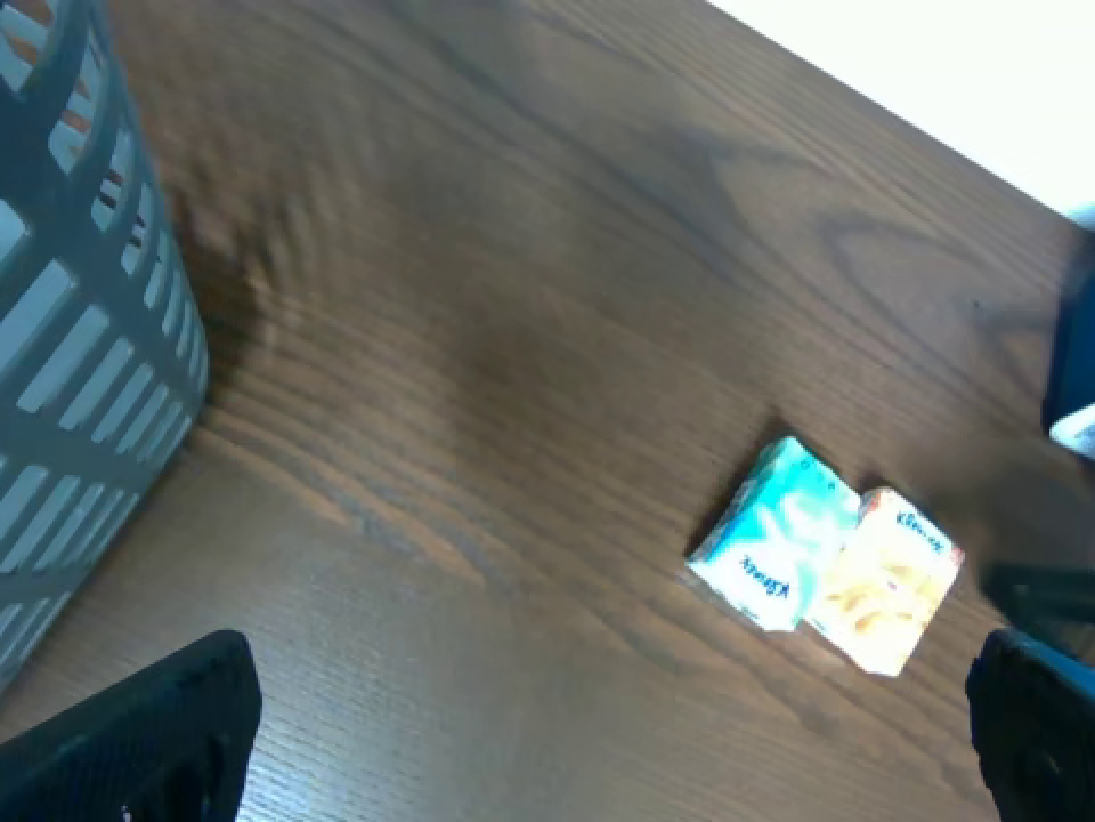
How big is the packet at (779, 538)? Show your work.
Physical span ≈ 7.8 cm
Edge pixels: (732, 607), (829, 468)
Span in pixels = √((829 - 732)² + (607 - 468)²) = 169 px
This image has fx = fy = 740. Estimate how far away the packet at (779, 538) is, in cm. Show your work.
Distance = focal length · physical span / span in pixels = 740 · 7.8 / 169 = 34.2 cm
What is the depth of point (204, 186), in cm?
33.4
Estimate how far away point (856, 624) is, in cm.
33.7
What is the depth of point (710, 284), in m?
0.390
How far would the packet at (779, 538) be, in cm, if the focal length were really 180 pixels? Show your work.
Distance = focal length · physical span / span in pixels = 180 · 7.8 / 169 = 8.3 cm
